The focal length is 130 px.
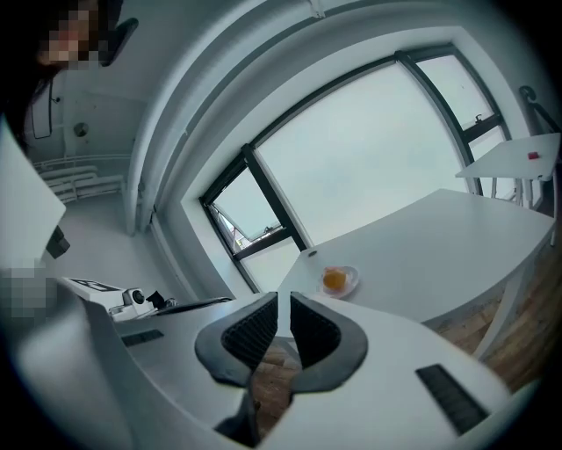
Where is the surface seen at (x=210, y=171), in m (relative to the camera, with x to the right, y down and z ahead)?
(-0.704, -0.515, 1.158)

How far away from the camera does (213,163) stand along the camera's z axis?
1.06 m

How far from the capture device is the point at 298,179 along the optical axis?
1.10 metres

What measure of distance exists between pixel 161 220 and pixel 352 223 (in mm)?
2401

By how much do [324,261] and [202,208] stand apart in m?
1.54

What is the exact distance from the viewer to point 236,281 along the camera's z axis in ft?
4.79

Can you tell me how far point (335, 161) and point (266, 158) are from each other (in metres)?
0.61

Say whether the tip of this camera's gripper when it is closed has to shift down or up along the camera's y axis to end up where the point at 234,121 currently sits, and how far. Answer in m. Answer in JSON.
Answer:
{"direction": "up", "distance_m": 0.789}

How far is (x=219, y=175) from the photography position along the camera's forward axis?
4.334ft

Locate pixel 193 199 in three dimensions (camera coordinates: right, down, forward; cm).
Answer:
(-108.5, -30.0, 143.7)

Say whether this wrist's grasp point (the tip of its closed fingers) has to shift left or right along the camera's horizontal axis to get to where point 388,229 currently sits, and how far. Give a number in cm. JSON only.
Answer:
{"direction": "right", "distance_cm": 45.1}

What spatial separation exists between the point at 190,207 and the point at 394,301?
5.851 feet

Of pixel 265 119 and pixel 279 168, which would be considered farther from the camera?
pixel 279 168

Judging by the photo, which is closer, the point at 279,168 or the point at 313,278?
the point at 313,278

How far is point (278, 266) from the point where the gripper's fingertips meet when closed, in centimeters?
136.5

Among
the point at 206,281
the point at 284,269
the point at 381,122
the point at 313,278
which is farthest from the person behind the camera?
the point at 206,281

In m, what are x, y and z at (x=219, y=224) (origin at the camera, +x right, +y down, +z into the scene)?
(-0.787, 0.002, 1.561)

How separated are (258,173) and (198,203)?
0.92 meters

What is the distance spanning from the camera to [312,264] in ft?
1.96

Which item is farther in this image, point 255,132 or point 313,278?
point 255,132

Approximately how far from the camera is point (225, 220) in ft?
5.45

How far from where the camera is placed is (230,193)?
4.730ft

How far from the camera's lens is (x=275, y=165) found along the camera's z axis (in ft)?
3.72

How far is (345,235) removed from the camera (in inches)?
27.42

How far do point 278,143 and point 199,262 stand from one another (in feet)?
5.22

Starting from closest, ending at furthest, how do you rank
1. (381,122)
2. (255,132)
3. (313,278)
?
1. (313,278)
2. (381,122)
3. (255,132)

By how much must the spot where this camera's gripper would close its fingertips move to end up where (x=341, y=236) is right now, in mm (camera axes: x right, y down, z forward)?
(339, 17, 604)
